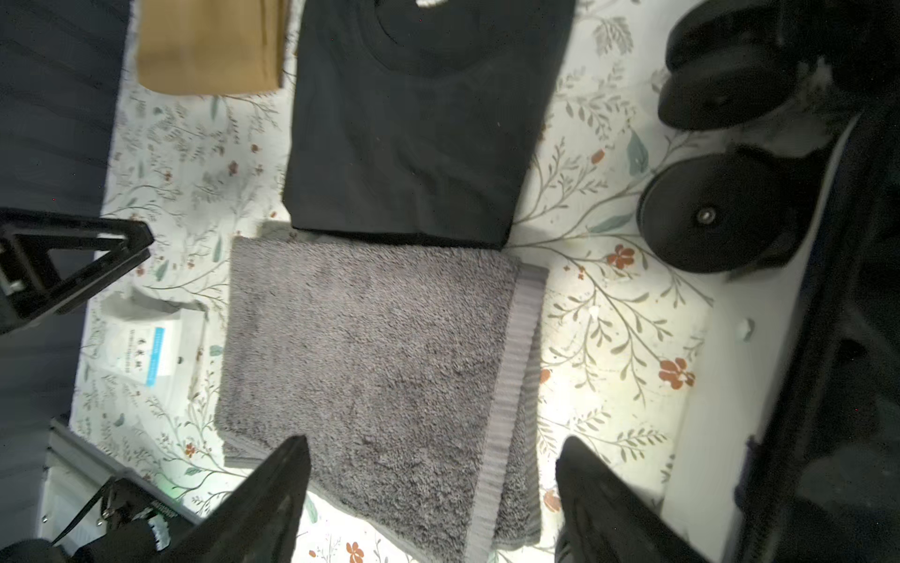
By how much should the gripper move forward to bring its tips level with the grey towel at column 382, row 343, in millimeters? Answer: 130 millimeters forward.
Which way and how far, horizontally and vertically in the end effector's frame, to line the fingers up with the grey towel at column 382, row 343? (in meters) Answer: Move the gripper 0.037 meters left and 0.063 meters down.
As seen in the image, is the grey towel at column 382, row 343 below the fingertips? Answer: No.
